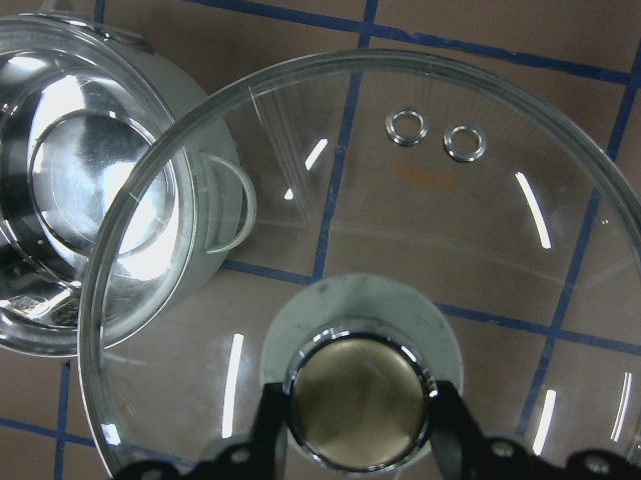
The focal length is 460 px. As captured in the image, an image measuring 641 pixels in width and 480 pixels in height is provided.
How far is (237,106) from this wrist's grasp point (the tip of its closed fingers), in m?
0.13

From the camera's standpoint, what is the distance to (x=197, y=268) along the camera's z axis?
0.35 meters

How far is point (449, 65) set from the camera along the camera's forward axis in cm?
18.1

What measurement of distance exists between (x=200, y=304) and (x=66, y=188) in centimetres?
16.3

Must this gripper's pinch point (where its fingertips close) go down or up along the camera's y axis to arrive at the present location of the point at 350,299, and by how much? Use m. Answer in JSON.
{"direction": "up", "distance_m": 0.039}

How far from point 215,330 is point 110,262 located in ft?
0.82

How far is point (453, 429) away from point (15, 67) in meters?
0.38

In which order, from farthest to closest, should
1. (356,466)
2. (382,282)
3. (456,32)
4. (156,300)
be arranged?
(456,32) → (156,300) → (382,282) → (356,466)

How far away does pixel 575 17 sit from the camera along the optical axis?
1.289 feet

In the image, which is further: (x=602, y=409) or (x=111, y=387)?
(x=602, y=409)

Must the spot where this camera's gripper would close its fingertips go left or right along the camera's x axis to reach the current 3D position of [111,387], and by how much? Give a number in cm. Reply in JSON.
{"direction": "left", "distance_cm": 10.5}

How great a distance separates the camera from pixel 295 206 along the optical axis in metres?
0.42

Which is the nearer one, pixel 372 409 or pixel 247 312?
pixel 372 409

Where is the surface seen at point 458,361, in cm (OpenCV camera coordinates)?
(4.5, 4.3, 15.9)

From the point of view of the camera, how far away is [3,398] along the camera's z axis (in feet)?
1.68

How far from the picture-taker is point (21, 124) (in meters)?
0.39

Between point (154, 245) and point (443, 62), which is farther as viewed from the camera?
point (154, 245)

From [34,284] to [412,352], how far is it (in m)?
0.38

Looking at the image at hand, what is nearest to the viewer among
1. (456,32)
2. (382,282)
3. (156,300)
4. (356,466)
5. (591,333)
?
(356,466)

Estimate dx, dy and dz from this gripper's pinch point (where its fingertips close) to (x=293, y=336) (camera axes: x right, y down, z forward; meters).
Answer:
(-0.022, -0.026, 0.000)

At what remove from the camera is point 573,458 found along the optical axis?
0.10 metres

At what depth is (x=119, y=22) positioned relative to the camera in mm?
422

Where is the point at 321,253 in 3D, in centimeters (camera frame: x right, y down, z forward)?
(-0.5, 1.6, 45.4)

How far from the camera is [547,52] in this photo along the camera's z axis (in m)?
0.40

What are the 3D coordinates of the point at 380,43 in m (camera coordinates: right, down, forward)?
(0.047, -0.172, 0.410)

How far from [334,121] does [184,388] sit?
264 mm

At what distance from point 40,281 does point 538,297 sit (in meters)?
0.45
